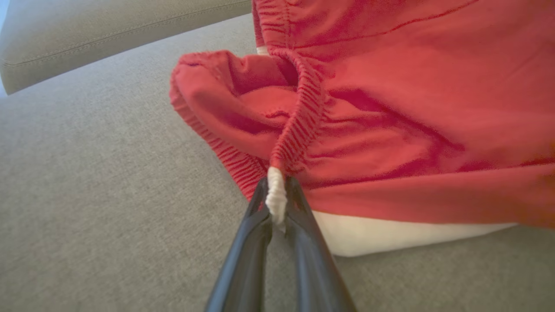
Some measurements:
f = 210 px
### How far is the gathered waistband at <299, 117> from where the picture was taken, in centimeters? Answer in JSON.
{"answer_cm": 11}

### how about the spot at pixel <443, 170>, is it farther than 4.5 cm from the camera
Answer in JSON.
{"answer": true}

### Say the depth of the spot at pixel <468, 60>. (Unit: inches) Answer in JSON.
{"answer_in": 5}

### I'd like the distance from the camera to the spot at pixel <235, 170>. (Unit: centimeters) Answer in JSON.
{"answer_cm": 11}

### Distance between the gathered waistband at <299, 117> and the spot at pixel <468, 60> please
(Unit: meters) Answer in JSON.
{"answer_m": 0.12}

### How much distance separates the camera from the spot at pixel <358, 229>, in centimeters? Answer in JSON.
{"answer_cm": 10}

